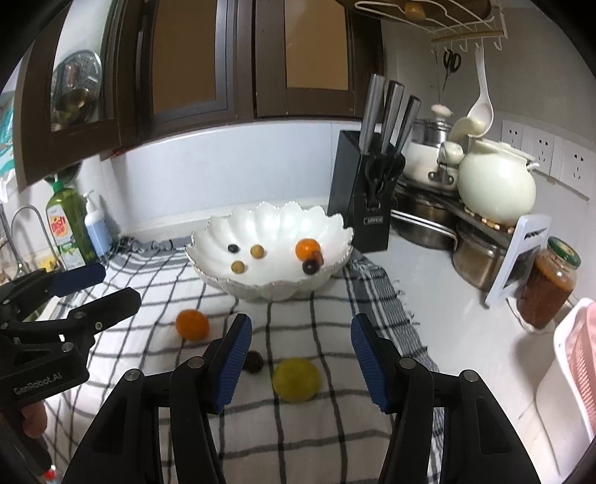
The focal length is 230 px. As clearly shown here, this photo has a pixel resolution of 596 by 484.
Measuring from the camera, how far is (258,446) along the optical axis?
0.526 feet

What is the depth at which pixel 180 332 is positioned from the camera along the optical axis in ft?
0.836

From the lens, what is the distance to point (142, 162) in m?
0.415

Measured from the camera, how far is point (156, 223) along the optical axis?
50.1 centimetres

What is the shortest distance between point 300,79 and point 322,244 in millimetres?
436

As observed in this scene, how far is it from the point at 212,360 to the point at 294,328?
22.4 cm

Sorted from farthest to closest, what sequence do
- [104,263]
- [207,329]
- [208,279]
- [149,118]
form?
1. [149,118]
2. [104,263]
3. [208,279]
4. [207,329]

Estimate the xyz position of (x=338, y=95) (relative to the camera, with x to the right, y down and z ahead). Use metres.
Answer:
(0.097, -0.425, 0.494)

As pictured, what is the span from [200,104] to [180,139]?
0.598 ft

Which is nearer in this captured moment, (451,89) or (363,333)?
(363,333)

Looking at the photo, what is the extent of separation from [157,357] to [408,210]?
1.748 feet

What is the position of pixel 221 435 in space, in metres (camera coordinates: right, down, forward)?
(-0.080, 0.179, 0.167)

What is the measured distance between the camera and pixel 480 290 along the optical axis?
333 millimetres

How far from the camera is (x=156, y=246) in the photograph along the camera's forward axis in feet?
1.553

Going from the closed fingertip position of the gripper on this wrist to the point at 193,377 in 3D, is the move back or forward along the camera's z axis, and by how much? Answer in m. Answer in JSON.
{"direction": "back", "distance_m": 0.063}

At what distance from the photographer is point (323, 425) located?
0.181 meters

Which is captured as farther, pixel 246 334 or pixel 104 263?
pixel 104 263

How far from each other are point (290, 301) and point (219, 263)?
6.17 inches

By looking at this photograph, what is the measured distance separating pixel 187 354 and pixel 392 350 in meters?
0.264

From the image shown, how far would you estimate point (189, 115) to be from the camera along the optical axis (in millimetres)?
503

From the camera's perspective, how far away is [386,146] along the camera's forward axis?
326 millimetres

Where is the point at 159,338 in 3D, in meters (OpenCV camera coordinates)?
(-0.203, 0.118, 0.267)

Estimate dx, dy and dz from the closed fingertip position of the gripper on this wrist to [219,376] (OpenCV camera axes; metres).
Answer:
(-0.030, 0.007, -0.059)

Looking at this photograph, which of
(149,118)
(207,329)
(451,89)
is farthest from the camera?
(149,118)

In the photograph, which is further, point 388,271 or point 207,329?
point 388,271

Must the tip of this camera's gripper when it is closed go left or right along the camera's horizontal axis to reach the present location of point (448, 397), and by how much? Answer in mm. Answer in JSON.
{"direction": "right", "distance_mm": 52}

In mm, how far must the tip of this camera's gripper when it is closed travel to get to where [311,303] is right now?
207
